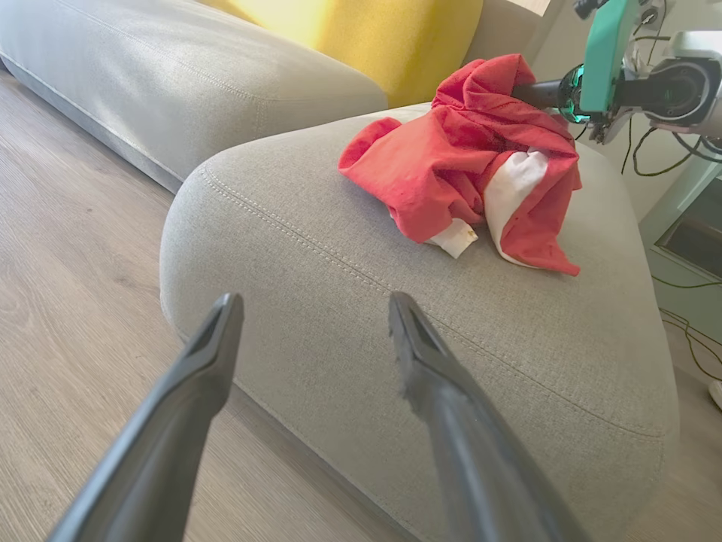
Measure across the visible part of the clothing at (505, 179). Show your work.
True span ≈ 16.3 cm
Opposite edges: (410, 238), (573, 138)
Span in pixels = √((573 − 410)² + (238 − 138)²) = 191 px
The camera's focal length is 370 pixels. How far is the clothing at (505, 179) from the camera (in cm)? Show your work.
Distance from the camera = focal length × true span ÷ span in pixels = 370 × 16.3 ÷ 191 = 31.6 cm
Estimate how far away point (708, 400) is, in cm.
84.9
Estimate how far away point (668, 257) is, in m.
1.084
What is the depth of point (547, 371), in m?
0.273
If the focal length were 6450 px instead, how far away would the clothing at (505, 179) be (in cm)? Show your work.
Distance from the camera = focal length × true span ÷ span in pixels = 6450 × 16.3 ÷ 191 = 550.4 cm
